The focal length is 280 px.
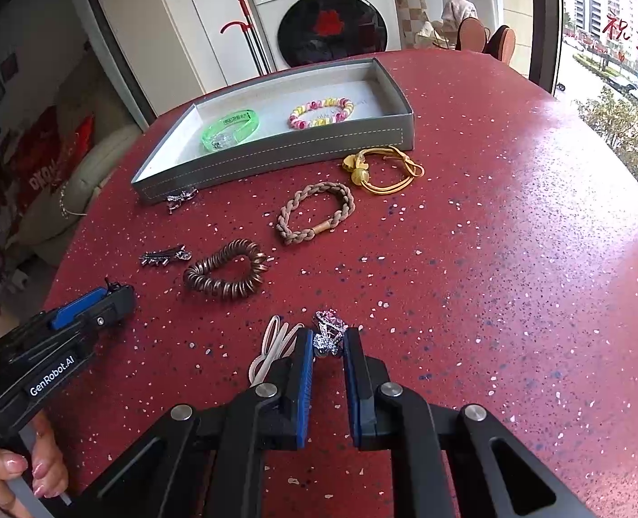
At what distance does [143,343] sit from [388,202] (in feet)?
0.684

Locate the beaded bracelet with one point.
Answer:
(321, 112)

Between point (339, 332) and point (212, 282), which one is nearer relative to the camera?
point (339, 332)

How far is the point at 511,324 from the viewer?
12.2 centimetres

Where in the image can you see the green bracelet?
(231, 129)

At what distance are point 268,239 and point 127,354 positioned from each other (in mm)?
144

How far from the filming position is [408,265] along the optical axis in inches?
6.25

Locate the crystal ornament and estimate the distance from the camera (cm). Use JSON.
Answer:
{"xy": [329, 330], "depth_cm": 13.3}

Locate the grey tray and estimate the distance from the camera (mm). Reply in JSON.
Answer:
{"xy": [270, 158], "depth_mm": 232}

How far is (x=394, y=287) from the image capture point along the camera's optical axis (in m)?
0.153

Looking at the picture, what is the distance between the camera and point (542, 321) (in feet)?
0.382

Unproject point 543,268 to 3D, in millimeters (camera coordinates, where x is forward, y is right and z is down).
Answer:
(133, 142, 5)

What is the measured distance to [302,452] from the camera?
11.2 cm

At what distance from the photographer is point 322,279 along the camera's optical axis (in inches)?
6.56

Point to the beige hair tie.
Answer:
(273,343)

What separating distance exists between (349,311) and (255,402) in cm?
9.2

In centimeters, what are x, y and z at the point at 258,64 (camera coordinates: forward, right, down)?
(91.7, -25.4, -80.4)

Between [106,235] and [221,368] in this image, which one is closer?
[221,368]

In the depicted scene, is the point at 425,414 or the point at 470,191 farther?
the point at 470,191

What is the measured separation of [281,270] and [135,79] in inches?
48.75

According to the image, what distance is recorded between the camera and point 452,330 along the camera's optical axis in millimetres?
130

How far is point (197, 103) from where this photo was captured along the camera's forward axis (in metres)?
0.366
